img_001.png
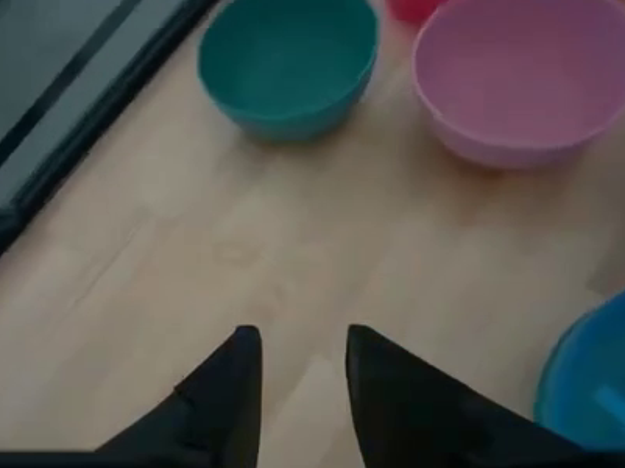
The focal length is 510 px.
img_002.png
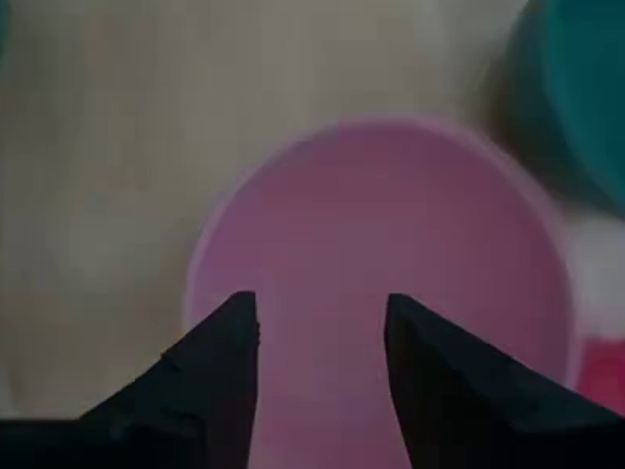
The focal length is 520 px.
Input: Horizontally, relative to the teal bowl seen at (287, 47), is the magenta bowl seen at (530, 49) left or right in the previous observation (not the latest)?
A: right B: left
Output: A
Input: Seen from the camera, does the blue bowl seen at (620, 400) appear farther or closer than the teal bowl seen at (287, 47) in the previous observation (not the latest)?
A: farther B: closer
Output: B
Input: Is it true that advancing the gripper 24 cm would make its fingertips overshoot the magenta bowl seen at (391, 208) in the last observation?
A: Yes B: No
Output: A
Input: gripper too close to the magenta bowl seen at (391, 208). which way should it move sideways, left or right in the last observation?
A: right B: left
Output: B
